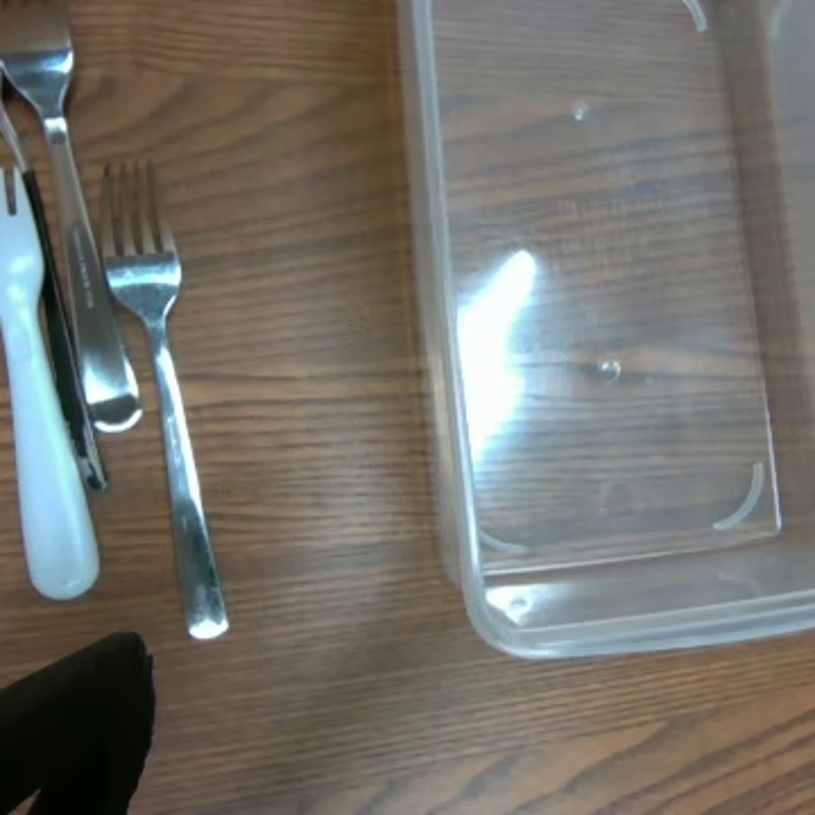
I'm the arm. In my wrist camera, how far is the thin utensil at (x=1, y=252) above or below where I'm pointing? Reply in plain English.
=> Offset is 0.9 centimeters up.
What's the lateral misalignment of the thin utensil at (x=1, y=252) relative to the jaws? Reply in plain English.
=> From here, 18.1 centimeters left.
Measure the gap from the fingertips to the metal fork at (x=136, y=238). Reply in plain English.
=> My estimate: 25.2 centimeters.
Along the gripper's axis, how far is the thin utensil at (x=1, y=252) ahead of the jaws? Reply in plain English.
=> About 18.5 centimeters.
